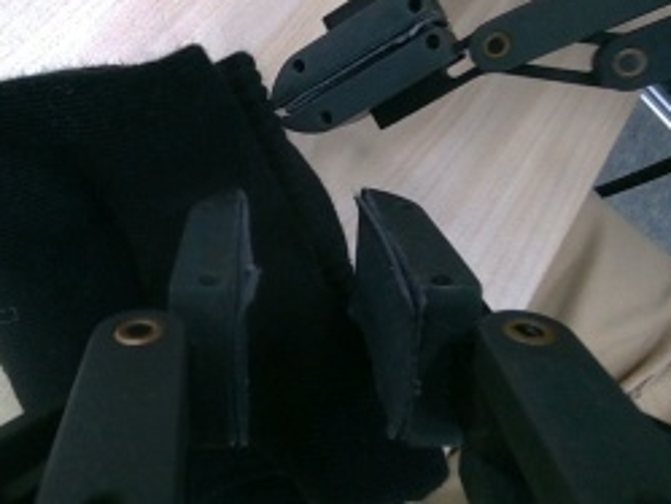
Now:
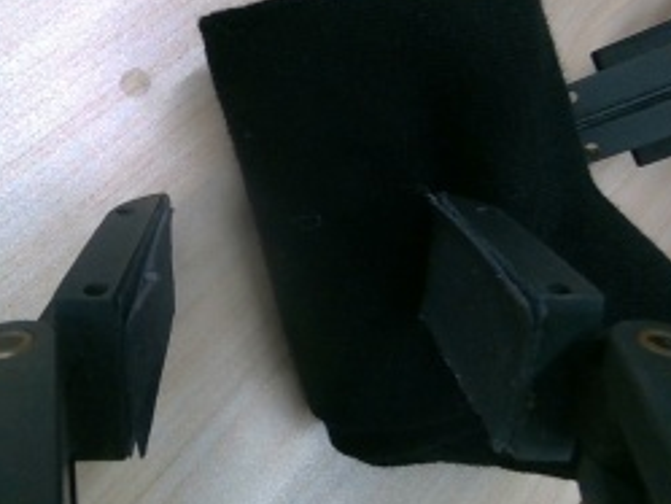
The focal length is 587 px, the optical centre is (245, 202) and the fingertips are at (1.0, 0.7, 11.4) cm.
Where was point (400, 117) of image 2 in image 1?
[72, 201]
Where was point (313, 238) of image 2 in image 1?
[17, 331]
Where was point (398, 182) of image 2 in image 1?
[90, 259]
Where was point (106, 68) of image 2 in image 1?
out of view
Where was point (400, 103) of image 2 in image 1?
[66, 189]
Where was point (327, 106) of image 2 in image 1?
out of view
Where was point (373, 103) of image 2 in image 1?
[39, 193]
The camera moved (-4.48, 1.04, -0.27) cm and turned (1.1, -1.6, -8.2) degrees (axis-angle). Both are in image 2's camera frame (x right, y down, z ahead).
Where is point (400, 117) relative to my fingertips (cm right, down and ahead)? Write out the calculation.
Match in image 1: (72, 201)
Lens distortion: small
Without the rotation = (72, 201) rotated by (-1.1, 1.6, 8.2) degrees = (91, 189)
Parallax in x = 91 - 400 = -309 px
Pixels from centre = 91 - 245 = -154 px
Depth = (focal length * move right - pixels from centre * move ahead) / parallax = (587 * (-4.48) - (-154) * (-0.27)) / (-309) = (-2629.76 - 41.58) / (-309) = -2671.34 / (-309) = 8.6 cm
Right of the camera = (x - centre x) * depth / focal length = (400 - 245) * 8.6 / 587 = 2.3 cm
Down from the camera = (y - centre y) * depth / focal length = (117 - 202) * 8.6 / 587 = -1.2 cm
From the fingertips = (right, down, depth) - fingertips = (2.3, -1.2, 8.6) - (1.0, 0.7, 11.4) = (1.3, -1.9, -2.8) cm
Between the fingers? no
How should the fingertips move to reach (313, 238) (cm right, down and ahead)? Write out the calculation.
Match in image 1: (17, 331)
Lens distortion: small
Without the rotation = (17, 331) rotated by (-1.1, 1.6, 8.2) degrees = (18, 309)
Parallax in x = 18 - 313 = -295 px
Pixels from centre = 18 - 245 = -227 px
Depth = (focal length * move right - pixels from centre * move ahead) / parallax = (587 * (-4.48) - (-227) * (-0.27)) / (-295) = (-2629.76 - 61.29) / (-295) = -2691.05 / (-295) = 9.1 cm
Right of the camera = (x - centre x) * depth / focal length = (313 - 245) * 9.1 / 587 = 1.1 cm
Down from the camera = (y - centre y) * depth / focal length = (238 - 202) * 9.1 / 587 = 0.6 cm
From the fingertips = (right, down, depth) - fingertips = (1.1, 0.6, 9.1) - (1.0, 0.7, 11.4) = (0.1, -0.1, -2.3) cm
Between the fingers? yes
